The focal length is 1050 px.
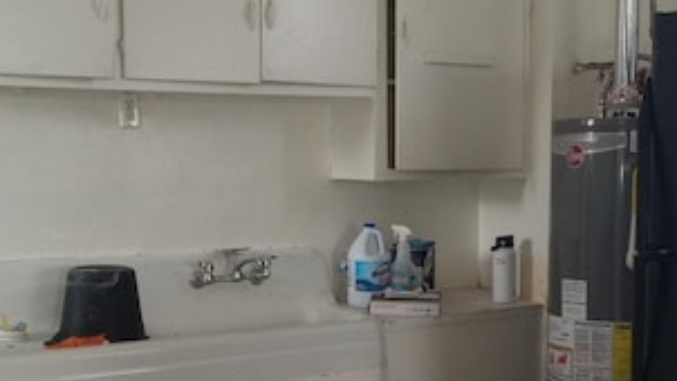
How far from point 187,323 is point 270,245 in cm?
38

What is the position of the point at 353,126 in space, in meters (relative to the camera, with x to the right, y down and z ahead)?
(0.05, -0.21, 3.44)

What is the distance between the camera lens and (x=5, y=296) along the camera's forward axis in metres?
3.09

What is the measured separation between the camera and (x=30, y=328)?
10.2 feet

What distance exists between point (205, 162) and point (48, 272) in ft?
1.91

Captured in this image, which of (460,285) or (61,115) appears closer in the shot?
(61,115)

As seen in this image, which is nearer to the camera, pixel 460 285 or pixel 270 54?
pixel 270 54

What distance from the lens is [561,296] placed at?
3122 mm

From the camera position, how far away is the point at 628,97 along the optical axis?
3081mm

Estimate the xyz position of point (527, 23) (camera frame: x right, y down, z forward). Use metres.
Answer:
(0.64, -0.56, 3.51)

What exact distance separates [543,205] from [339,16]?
923 mm

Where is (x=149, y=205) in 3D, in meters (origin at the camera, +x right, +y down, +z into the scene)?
(-0.57, 0.05, 3.30)

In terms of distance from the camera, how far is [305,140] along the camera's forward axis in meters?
3.53

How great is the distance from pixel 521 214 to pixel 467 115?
0.43 metres

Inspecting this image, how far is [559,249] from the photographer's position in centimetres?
315

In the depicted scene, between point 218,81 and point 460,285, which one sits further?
point 460,285

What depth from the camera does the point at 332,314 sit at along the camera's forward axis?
11.1 feet

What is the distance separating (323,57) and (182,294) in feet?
2.79

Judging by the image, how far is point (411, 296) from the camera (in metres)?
3.26

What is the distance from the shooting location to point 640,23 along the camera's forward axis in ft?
10.9

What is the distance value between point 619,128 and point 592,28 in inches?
25.8
